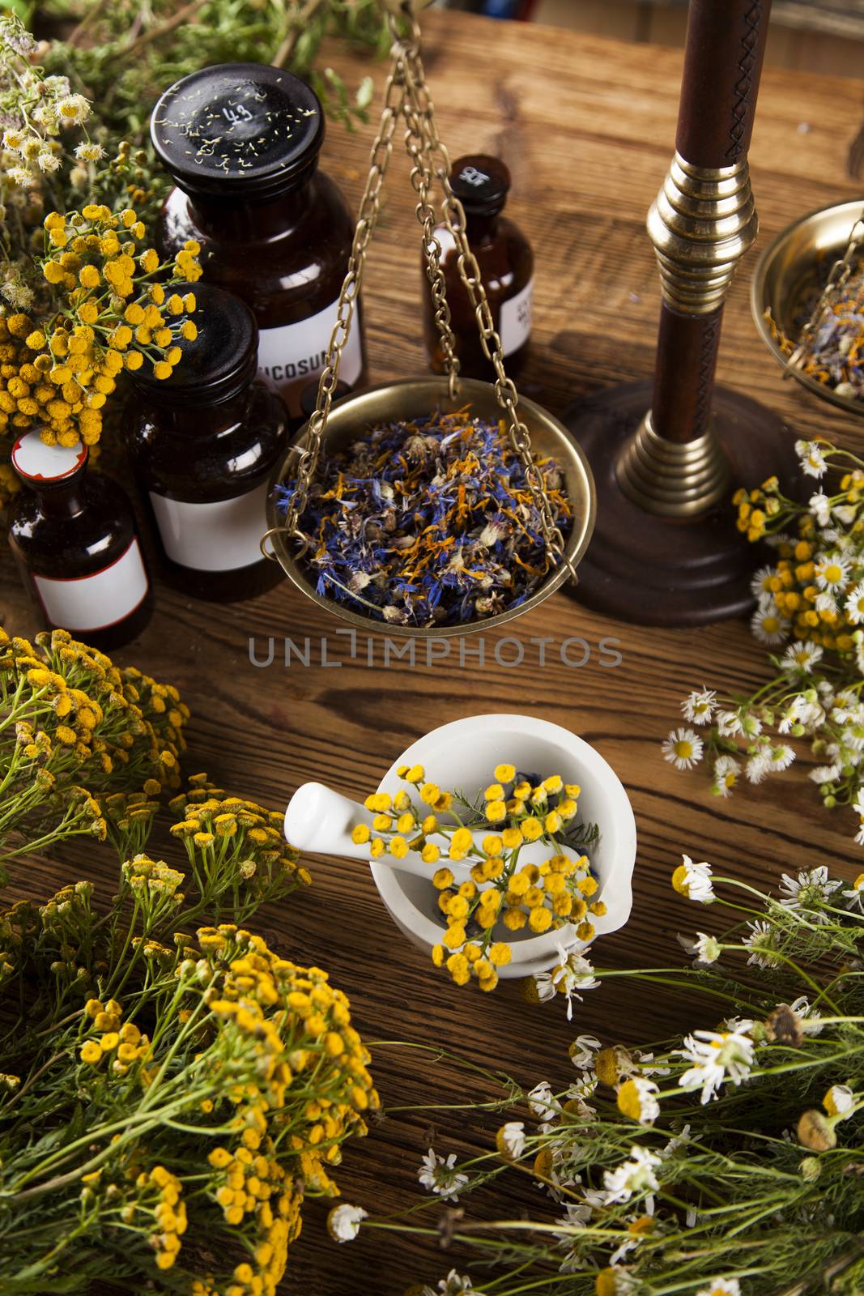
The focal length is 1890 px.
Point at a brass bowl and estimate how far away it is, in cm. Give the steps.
Position in the image: (423, 407)
Edge pixels: (272, 485), (593, 483)
Size in pixels = sqrt((593 - 272)^2 + (485 - 483)^2) = 321 px
Actual size: about 13.8 cm
Depth = focal length * actual size / size in pixels = 1890 * 13.8 / 321 = 81.3 cm
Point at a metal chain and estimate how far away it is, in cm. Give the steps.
Position in the image: (475, 287)
Edge pixels: (394, 23), (576, 578)
Size in pixels = sqrt((576 - 394)^2 + (578 - 23)^2) = 584 px
Actual size: about 22.6 cm
Depth = focal length * actual size / size in pixels = 1890 * 22.6 / 584 = 73.1 cm
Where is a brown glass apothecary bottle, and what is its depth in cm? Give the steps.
Position in the image: (261, 211)
Edge pixels: (210, 69), (319, 373)
Size in pixels = sqrt((319 - 210)^2 + (373 - 69)^2) = 323 px
Actual size: about 13.6 cm
Depth = focal length * actual size / size in pixels = 1890 * 13.6 / 323 = 79.6 cm
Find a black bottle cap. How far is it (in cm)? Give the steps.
Position in the image: (237, 130)
Edge pixels: (151, 135), (323, 125)
Size in pixels = sqrt((323 - 151)^2 + (135 - 125)^2) = 172 px
Actual size: about 7.1 cm
Depth = focal length * actual size / size in pixels = 1890 * 7.1 / 172 = 78.0 cm
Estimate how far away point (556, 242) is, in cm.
94.9
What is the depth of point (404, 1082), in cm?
71.4
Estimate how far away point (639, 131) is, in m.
0.986
